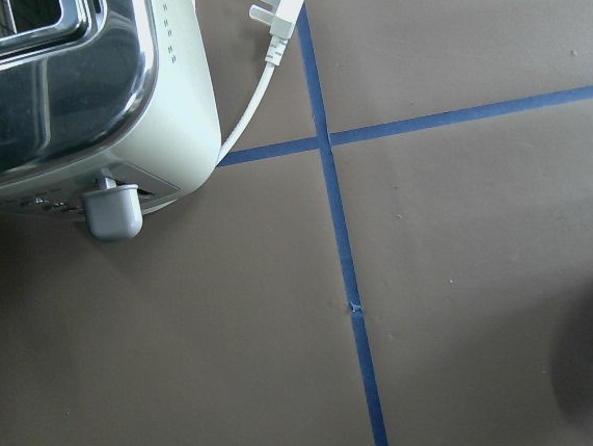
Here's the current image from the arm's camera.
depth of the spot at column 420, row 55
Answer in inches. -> 15.1 in
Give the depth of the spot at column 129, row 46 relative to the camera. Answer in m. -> 0.199 m
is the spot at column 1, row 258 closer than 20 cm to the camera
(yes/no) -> no
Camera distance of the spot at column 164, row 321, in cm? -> 38.4 cm
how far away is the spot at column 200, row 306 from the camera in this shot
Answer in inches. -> 15.1 in
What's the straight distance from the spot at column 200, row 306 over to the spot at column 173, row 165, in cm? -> 14.2 cm
